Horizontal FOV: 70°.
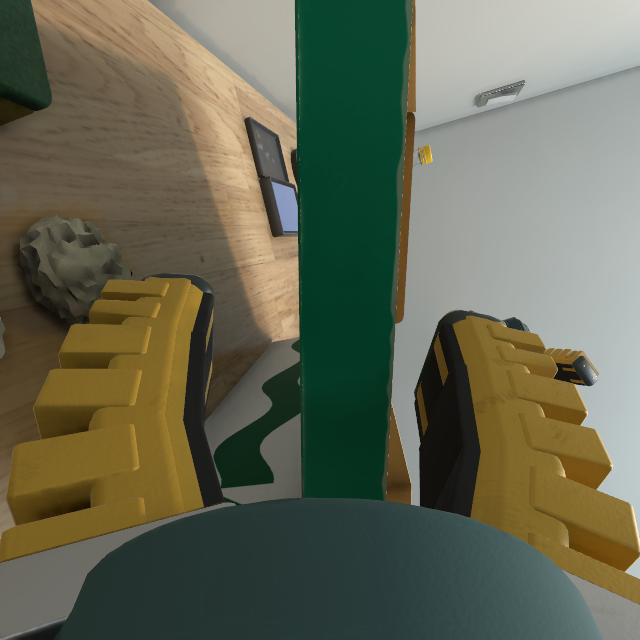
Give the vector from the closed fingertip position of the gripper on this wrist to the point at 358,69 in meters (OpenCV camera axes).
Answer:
(0.010, -0.081, 0.008)

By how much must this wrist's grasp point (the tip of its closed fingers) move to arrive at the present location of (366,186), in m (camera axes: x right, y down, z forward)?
(0.013, -0.051, 0.017)

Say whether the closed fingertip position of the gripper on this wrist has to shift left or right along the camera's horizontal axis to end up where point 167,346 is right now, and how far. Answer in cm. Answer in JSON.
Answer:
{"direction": "left", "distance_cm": 3.0}

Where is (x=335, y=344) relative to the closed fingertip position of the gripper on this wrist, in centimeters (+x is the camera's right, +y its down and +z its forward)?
(0.5, -0.3, 3.4)

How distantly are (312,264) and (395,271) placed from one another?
0.086 ft

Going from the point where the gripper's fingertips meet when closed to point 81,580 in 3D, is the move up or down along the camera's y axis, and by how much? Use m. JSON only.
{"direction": "down", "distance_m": 0.017}

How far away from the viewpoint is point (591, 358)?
115.0 cm

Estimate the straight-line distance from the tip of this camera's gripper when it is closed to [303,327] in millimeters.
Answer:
36

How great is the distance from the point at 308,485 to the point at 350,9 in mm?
154

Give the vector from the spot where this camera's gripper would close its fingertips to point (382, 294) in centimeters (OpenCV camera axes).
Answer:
(1.9, -1.9, 2.6)

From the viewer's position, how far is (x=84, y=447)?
0.214ft

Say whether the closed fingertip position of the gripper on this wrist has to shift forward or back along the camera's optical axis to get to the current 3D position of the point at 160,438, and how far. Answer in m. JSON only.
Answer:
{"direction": "back", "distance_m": 0.049}

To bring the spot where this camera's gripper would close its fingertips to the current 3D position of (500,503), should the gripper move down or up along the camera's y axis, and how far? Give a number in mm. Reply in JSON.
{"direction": "down", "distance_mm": 16}

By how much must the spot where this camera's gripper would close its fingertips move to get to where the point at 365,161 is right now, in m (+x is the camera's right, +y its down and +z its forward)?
(0.013, -0.058, 0.015)

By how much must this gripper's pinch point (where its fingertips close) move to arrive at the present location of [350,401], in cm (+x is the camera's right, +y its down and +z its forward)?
(1.0, 1.7, 3.9)

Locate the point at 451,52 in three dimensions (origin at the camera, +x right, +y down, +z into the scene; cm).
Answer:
(19.7, -40.0, 68.1)

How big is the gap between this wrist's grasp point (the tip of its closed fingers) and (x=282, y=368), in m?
0.292

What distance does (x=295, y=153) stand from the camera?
0.719 meters

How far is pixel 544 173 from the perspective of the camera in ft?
3.600
